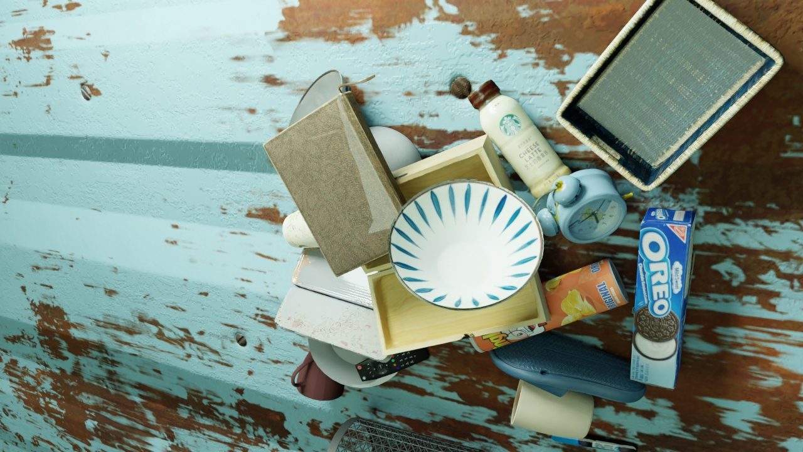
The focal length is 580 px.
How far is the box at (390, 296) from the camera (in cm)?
79.3
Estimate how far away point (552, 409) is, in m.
0.807
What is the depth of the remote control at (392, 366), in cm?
97.2
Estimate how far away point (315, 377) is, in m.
0.985
